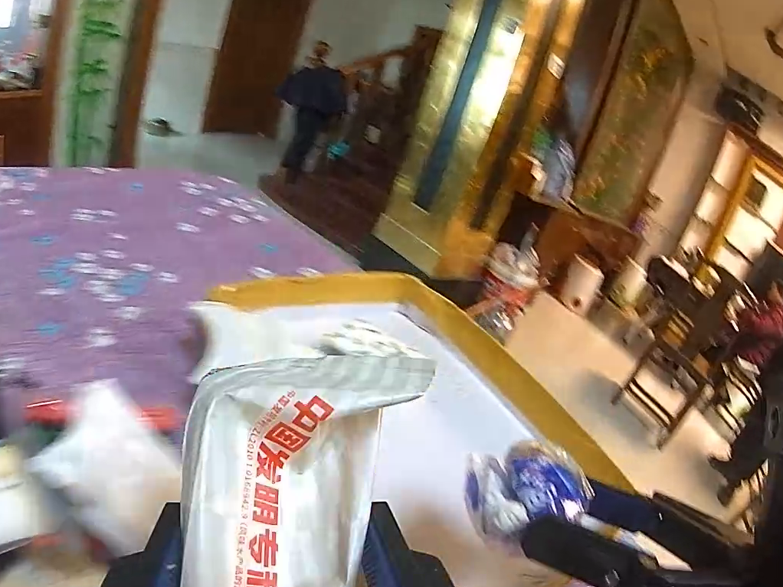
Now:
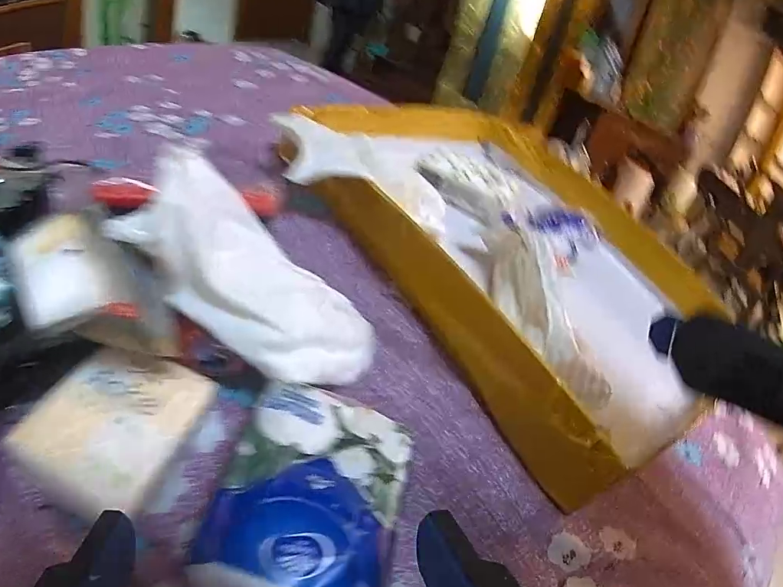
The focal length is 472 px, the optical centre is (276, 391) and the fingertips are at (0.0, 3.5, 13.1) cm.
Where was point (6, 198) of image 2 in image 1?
out of view
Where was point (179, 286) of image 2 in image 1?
[89, 512]
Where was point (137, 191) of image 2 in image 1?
[65, 411]
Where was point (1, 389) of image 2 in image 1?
out of view
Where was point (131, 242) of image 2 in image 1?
[52, 482]
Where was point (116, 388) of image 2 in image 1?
[43, 584]
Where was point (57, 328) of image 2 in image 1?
[0, 551]
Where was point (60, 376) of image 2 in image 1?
[4, 566]
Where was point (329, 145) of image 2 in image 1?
[236, 338]
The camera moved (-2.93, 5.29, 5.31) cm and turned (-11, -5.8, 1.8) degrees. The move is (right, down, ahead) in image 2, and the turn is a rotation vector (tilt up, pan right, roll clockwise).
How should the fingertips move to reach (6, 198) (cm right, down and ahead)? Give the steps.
Same point in image 1: out of view, so can't triangulate
Depth by eye ~ 17.1 cm
Right of the camera ~ -11.9 cm
Down from the camera ~ -8.5 cm
Offset = (right, down, depth) - fingertips = (-11.9, -8.5, 17.1) - (0.0, 3.5, 13.1) = (-11.9, -12.0, 4.0) cm
Would closing now pinch that exact spot? no
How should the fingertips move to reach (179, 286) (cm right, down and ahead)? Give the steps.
Same point in image 1: (89, 512)
Lens distortion: too large to triangulate
Depth by eye ~ 15.4 cm
Right of the camera ~ -3.3 cm
Down from the camera ~ -3.5 cm
Offset = (right, down, depth) - fingertips = (-3.3, -3.5, 15.4) - (0.0, 3.5, 13.1) = (-3.3, -7.0, 2.3) cm
Would closing now pinch that exact spot? no
